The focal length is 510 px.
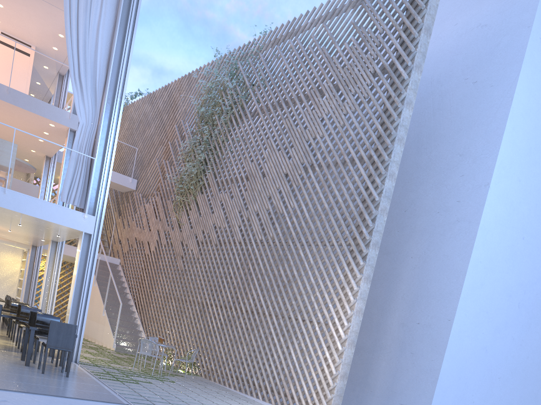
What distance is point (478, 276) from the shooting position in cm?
501

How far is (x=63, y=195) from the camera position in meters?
5.18

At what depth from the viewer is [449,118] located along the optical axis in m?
5.91

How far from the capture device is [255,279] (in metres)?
5.87

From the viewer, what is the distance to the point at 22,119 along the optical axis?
719 cm

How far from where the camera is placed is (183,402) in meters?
3.82

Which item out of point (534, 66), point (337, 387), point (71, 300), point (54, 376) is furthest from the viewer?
point (534, 66)

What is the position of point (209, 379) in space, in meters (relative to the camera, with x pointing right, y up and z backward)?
(-0.76, -2.03, -6.00)

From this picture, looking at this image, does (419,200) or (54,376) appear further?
(419,200)

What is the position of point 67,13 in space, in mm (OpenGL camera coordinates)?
(-1743, 1491, -5456)

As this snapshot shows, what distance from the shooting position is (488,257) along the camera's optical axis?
5084mm

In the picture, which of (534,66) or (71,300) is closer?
(71,300)

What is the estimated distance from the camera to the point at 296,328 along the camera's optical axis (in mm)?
5060

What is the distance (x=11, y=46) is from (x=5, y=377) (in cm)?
588

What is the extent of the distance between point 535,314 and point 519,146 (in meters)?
1.70

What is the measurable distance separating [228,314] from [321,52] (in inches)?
113

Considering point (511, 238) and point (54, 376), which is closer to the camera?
point (54, 376)

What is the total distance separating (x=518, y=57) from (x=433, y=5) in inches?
36.1

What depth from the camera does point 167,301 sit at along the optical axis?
24.3ft

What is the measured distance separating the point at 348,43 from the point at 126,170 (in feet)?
17.5

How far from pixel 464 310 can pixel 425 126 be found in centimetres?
216

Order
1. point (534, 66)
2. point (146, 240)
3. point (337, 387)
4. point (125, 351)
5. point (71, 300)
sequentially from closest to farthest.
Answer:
1. point (337, 387)
2. point (71, 300)
3. point (534, 66)
4. point (125, 351)
5. point (146, 240)

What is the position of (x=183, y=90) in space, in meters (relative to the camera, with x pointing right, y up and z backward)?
(-1.28, 1.52, -8.91)
